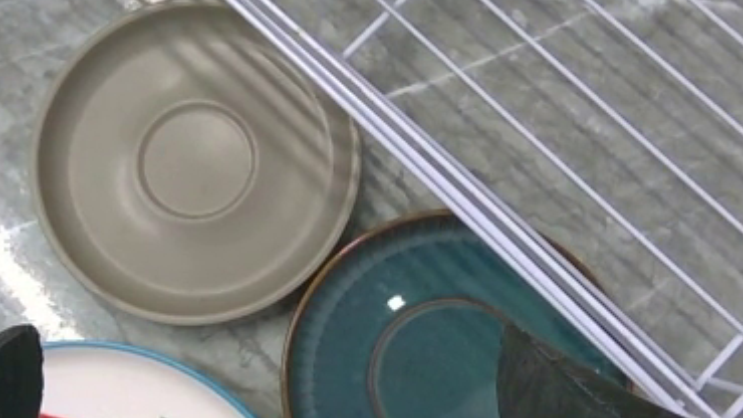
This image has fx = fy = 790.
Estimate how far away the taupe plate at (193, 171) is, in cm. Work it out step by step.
True span ≈ 14.0 cm
Edges: (71, 64), (301, 280)
Apparent span = sqrt((301 - 71)^2 + (280 - 64)^2) = 316 px
Distance = focal length * true span / apparent span = 790 * 14.0 / 316 = 35.0 cm
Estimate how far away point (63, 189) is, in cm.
35.5
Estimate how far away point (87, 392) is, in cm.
33.4
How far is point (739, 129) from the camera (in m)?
0.337
